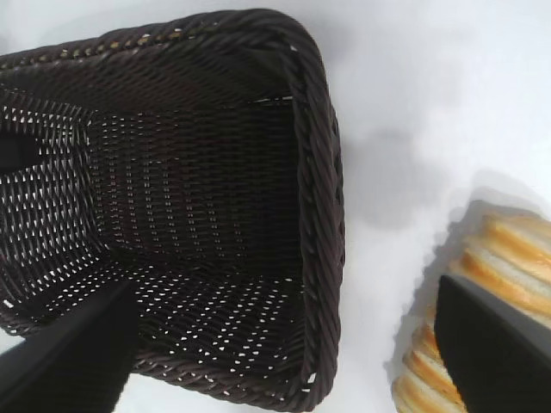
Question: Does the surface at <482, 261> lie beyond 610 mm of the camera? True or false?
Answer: false

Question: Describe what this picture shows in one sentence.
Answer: An empty dark brown woven basket sits on a white surface with golden-brown bread to its right, and dark gripper parts show at the edges of the view.

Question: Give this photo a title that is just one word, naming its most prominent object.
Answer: Basket

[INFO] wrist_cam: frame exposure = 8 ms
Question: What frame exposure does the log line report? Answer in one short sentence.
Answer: The frame exposure is 8 ms.

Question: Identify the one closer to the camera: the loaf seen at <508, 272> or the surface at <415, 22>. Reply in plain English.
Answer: The loaf seen at <508, 272> is the nearer one.

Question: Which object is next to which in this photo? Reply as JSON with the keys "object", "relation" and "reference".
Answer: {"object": "bread", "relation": "next to", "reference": "basket"}

